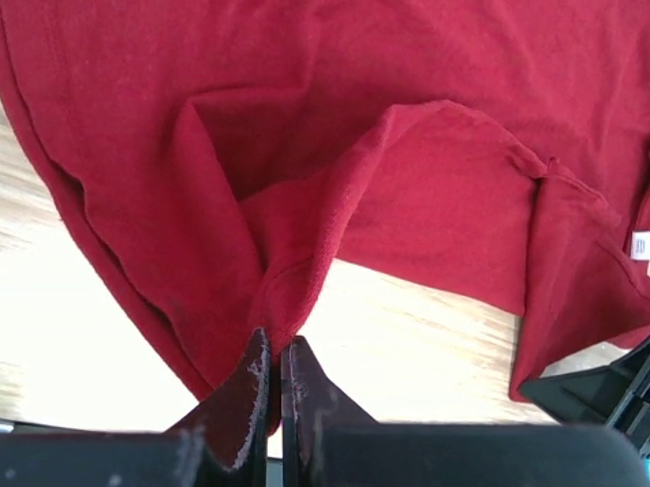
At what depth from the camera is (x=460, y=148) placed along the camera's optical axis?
383mm

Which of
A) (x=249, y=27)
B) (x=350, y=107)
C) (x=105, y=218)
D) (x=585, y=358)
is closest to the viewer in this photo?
(x=105, y=218)

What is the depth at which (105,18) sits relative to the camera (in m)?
0.249

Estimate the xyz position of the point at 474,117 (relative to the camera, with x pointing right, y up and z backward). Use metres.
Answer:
(0.099, 0.083, -0.369)

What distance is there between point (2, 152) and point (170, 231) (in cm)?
9.1

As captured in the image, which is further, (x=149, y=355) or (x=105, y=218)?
(x=149, y=355)

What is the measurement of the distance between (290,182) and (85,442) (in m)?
0.283

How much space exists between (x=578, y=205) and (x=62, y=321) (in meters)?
0.385

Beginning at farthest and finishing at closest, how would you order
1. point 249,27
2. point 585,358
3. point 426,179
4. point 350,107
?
point 585,358
point 426,179
point 350,107
point 249,27

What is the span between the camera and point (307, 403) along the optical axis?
9.2 cm

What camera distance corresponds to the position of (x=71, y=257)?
27.7 cm

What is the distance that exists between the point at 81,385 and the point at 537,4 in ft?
1.299

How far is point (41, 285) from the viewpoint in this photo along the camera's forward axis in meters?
0.272

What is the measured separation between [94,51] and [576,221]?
1.219ft

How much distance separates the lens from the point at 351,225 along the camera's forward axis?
1.157ft

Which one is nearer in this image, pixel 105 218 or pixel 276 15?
pixel 105 218

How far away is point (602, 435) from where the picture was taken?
0.035 meters

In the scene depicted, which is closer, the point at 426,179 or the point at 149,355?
the point at 149,355

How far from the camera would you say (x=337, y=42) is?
0.323 meters

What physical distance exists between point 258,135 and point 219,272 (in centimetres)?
10.4

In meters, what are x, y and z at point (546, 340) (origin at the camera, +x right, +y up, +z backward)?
(0.191, -0.084, -0.468)

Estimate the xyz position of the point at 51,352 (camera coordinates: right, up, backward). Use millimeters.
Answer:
(-150, -60, -280)

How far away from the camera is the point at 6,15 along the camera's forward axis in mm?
221
